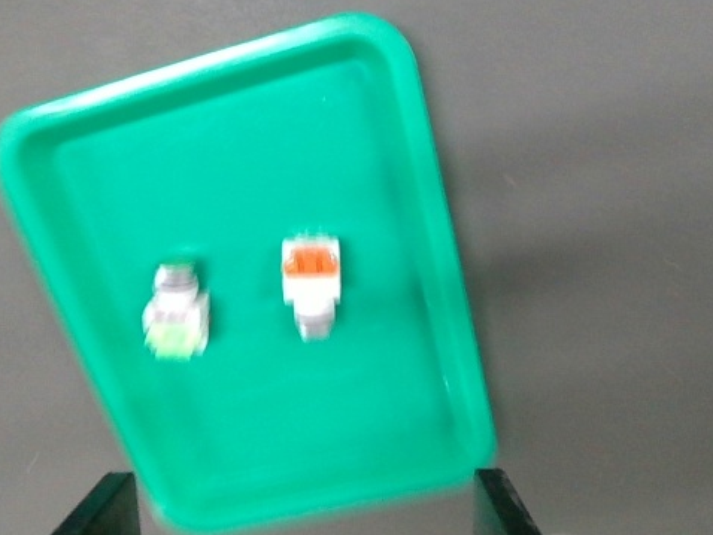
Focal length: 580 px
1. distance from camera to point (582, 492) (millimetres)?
463 millimeters
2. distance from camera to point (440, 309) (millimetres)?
390 millimeters
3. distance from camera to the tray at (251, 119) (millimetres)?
369 millimeters
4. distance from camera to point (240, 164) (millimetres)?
378 millimeters
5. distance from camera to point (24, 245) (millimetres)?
397 millimeters
